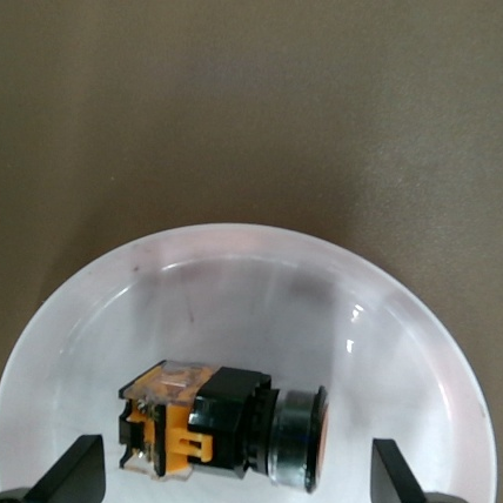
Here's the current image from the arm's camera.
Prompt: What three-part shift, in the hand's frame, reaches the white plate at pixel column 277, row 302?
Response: right: 13 millimeters / up: 52 millimeters / forward: 13 millimeters

